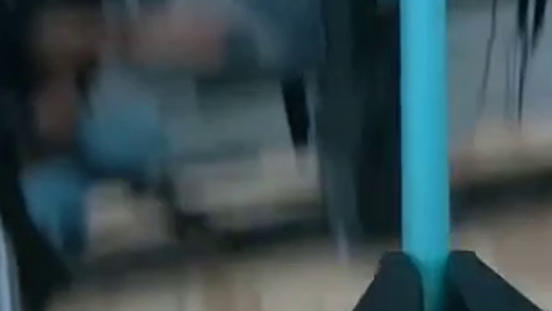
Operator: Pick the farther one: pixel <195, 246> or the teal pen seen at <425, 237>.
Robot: The more distant is pixel <195, 246>.
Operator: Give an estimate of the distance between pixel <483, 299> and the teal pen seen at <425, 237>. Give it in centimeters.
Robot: Looks like 2.1 centimetres.
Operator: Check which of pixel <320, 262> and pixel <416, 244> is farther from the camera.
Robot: Probably pixel <320, 262>.
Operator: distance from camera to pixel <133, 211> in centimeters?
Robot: Estimated at 71.2 centimetres.
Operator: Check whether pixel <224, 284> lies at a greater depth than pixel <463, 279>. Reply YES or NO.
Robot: YES.
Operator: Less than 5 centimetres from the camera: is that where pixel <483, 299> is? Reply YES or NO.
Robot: NO.
